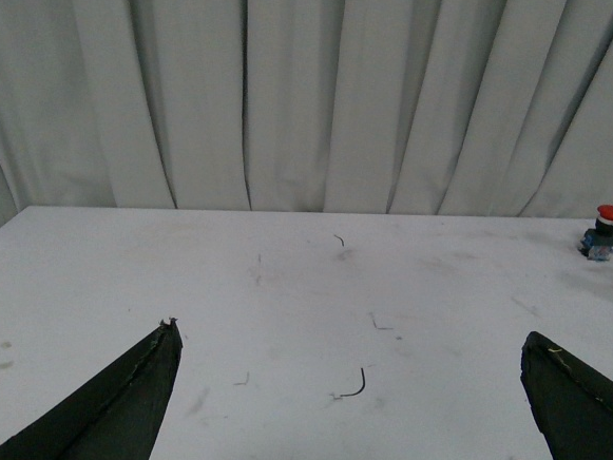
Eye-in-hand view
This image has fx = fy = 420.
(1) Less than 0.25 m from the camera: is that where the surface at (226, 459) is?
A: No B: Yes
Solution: A
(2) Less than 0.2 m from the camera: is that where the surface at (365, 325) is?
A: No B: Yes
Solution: A
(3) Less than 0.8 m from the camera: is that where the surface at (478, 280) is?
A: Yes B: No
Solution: A
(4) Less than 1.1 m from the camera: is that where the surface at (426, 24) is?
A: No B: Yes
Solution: B
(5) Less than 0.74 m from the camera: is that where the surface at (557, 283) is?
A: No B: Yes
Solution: B
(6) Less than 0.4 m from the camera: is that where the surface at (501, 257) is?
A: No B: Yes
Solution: A
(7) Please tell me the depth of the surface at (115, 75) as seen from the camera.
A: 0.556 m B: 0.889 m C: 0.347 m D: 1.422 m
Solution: A
